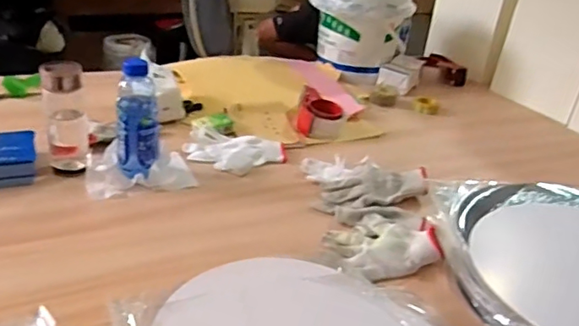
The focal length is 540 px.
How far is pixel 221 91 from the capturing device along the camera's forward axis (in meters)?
1.326

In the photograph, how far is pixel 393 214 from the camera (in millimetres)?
913

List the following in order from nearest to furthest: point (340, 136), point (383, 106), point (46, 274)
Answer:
point (46, 274) < point (340, 136) < point (383, 106)

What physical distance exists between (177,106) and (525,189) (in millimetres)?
693

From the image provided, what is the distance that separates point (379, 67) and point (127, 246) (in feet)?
3.088

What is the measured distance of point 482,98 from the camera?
154.9 centimetres

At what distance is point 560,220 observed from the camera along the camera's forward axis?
2.305 ft

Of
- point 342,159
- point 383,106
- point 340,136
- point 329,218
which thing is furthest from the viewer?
point 383,106

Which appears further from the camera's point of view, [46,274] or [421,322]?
[46,274]

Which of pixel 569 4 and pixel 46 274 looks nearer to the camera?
pixel 46 274

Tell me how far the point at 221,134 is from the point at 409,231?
0.452m

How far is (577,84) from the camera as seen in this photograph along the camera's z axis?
1.378 meters

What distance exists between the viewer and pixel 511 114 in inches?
56.97

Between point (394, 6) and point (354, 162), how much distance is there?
534 mm

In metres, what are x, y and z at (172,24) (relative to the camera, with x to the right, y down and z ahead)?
(-0.587, -0.690, 2.714)

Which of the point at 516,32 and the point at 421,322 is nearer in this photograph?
the point at 421,322

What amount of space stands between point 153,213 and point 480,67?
3.771 ft

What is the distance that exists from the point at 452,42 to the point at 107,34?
5.291 ft

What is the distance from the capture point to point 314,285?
2.240 ft

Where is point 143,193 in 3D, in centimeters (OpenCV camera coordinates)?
(-24.7, 5.2, 90.9)

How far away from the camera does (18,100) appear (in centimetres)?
119.8

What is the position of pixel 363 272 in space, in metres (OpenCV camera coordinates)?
(0.105, 0.155, 0.770)

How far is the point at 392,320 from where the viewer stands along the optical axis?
2.088 ft
